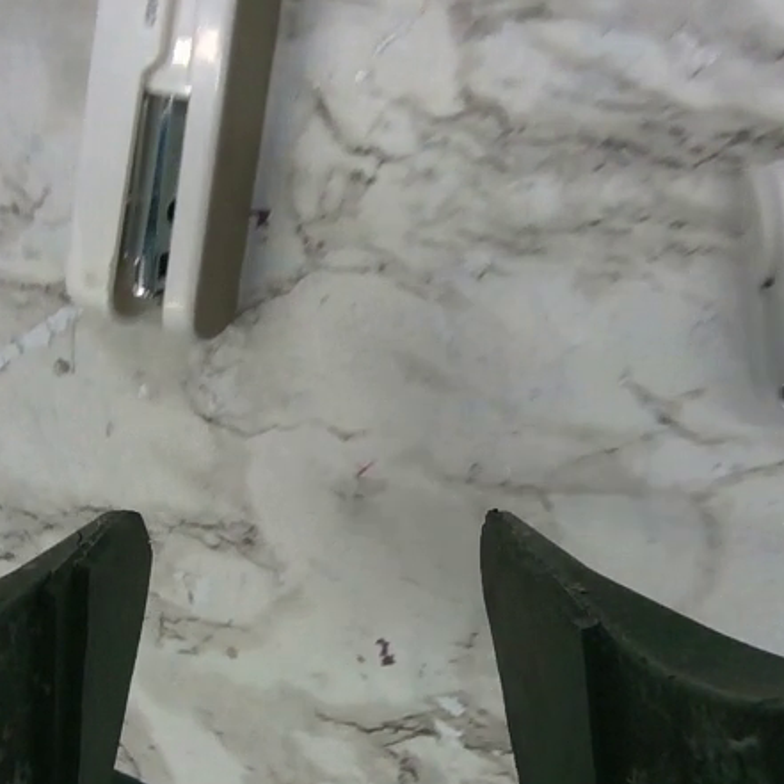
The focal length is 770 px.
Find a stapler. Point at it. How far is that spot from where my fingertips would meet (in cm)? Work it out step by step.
Where the fingertips would meet: at (311, 530), depth ≈ 14.9 cm
Stapler: at (180, 63), depth ≈ 18.6 cm
Forward = object depth − fingertip depth = 18.6 − 14.9 = 3.7 cm
Right of the fingertips ≈ -3.3 cm
Down from the fingertips ≈ -10.8 cm
Distance = √(forward² + right² + down²) = √(3.7² + (-3.3)² + (-10.8)²) = 11.9 cm
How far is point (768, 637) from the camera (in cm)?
20.8
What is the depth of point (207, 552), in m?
0.252
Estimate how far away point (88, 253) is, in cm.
20.4
